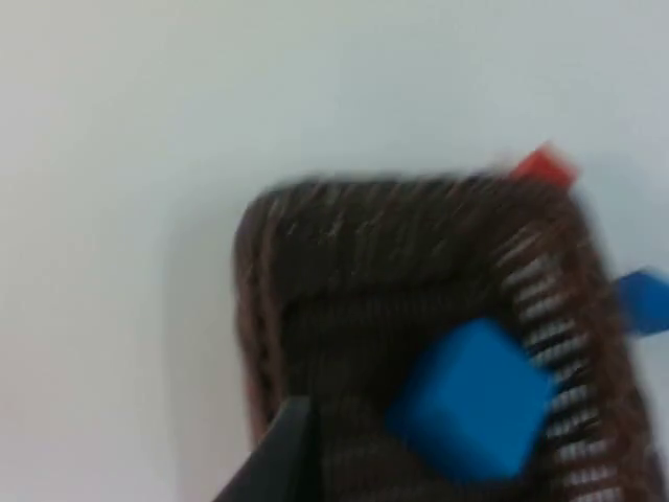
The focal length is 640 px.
The estimated distance from the large block seen at (470, 402) to the basket seen at (251, 272) is four inches.
The segment joining the surface at (442, 327) and the surface at (261, 157) has a length of six inches.
The depth of the basket seen at (251, 272) is eleven inches.
The estimated depth of the large block seen at (470, 402) from the camera is eleven inches.
